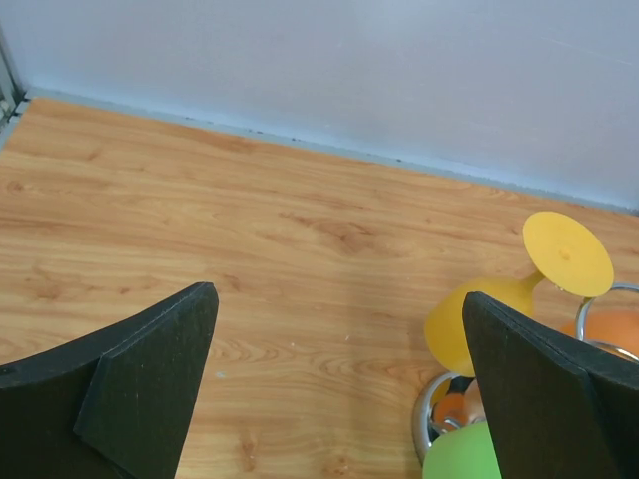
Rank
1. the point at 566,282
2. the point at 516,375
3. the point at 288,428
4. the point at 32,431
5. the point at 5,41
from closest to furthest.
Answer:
the point at 32,431, the point at 516,375, the point at 566,282, the point at 288,428, the point at 5,41

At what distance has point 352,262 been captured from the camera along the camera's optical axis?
0.552 metres

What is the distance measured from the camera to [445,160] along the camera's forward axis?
0.713 meters

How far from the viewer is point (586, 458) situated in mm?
72

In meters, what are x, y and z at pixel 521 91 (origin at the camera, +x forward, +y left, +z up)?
(0.602, -0.289, 0.212)

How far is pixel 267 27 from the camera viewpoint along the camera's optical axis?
535mm

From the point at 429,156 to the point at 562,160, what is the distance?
228mm

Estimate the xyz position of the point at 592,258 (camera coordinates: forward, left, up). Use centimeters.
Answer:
(31.1, -20.5, -1.5)

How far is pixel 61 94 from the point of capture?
1.992ft

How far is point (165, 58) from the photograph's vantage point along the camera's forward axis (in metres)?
0.572

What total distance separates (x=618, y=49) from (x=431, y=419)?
20.85 inches

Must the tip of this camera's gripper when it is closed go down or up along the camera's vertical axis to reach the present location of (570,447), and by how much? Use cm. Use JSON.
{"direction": "down", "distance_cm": 1.9}

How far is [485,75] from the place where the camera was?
22.89 inches

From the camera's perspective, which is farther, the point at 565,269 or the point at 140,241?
the point at 140,241

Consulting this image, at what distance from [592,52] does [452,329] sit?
17.26 inches

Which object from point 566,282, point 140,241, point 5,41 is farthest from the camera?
point 5,41

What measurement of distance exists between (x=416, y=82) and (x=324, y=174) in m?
0.181

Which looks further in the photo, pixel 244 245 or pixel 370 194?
pixel 370 194

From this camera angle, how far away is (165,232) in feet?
1.682

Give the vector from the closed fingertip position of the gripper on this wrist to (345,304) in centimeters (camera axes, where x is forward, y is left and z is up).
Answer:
(36.6, -2.6, -5.8)

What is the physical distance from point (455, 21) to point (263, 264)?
38.1 cm

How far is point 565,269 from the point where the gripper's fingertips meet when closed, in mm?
227

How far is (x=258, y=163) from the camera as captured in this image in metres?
0.609

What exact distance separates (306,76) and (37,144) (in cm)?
34.6

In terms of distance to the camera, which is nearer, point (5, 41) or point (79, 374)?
point (79, 374)

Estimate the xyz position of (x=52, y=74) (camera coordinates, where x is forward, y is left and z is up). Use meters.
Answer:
(0.593, 0.358, 0.222)

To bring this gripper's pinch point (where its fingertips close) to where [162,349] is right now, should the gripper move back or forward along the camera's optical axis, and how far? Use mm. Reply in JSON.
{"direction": "back", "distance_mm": 40}
